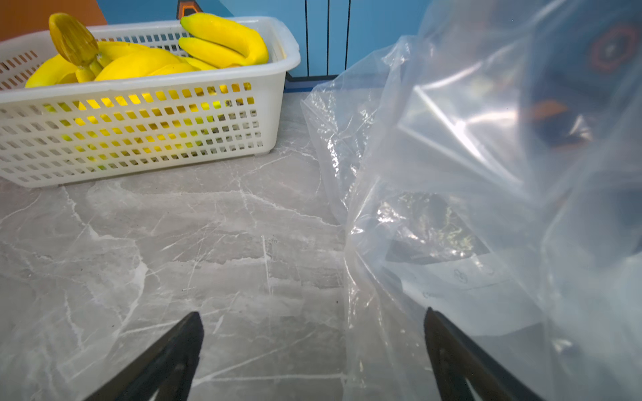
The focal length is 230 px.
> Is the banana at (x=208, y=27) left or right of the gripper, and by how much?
6.3 inches left
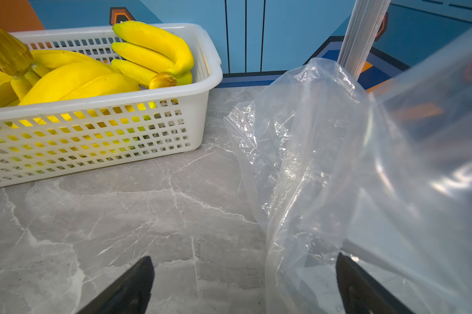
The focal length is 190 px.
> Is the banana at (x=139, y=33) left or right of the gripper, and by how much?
7.0 inches left
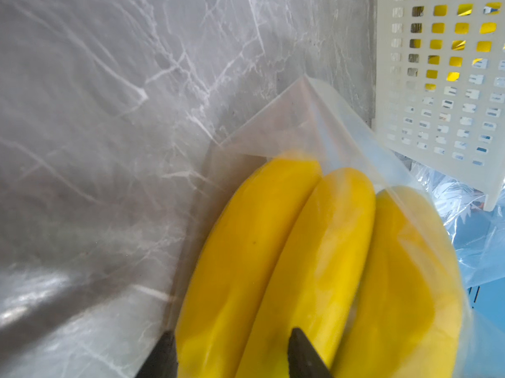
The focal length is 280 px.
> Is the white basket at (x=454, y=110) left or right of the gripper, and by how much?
6.6 inches right
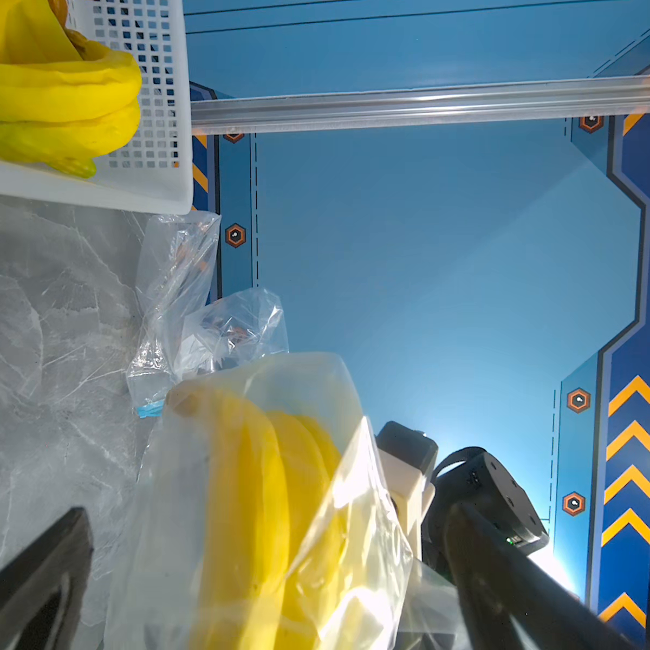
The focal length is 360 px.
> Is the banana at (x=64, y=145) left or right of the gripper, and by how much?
6.0 inches left
